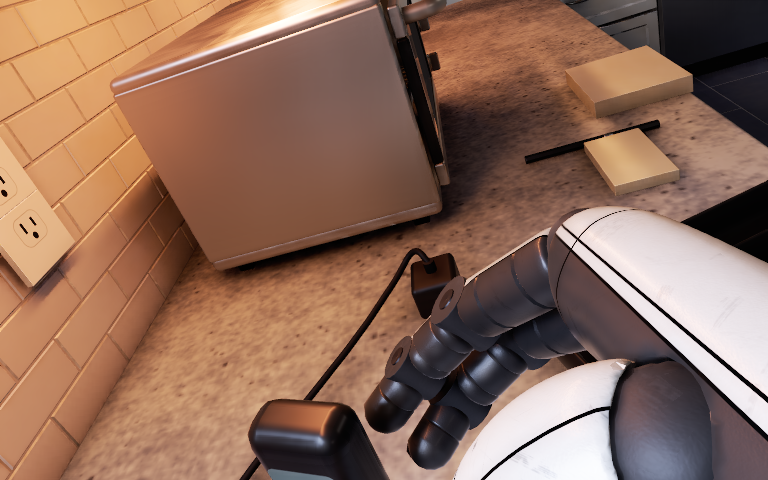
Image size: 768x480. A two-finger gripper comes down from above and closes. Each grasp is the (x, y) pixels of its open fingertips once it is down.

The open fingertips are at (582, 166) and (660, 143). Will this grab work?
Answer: Yes

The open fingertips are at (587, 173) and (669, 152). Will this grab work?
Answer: Yes

